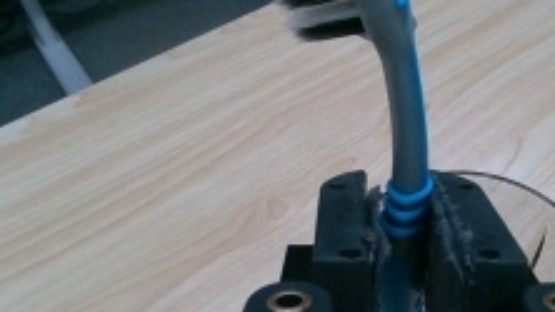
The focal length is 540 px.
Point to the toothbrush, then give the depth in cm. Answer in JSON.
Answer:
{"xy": [411, 138], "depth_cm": 8.9}

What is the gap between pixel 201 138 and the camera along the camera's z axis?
0.355m

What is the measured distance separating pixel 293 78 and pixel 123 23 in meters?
1.384

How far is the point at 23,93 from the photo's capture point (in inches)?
58.75

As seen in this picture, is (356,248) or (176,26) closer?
(356,248)

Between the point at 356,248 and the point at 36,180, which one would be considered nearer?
the point at 356,248

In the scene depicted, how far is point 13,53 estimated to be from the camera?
63.69 inches

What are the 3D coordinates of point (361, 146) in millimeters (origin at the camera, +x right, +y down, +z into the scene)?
(52, -6, 334)

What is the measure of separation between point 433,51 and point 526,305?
34.5 centimetres

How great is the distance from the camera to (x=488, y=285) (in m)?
0.073

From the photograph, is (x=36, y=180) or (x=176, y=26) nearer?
(x=36, y=180)

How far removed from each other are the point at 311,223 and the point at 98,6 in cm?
161.5

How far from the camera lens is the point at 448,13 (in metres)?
0.417

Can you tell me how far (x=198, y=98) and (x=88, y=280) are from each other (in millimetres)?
145

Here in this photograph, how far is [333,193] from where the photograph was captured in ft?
0.342

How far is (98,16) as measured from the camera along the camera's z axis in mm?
1693

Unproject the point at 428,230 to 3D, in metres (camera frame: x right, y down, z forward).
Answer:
(0.028, 0.014, 0.096)

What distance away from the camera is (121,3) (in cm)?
173.3
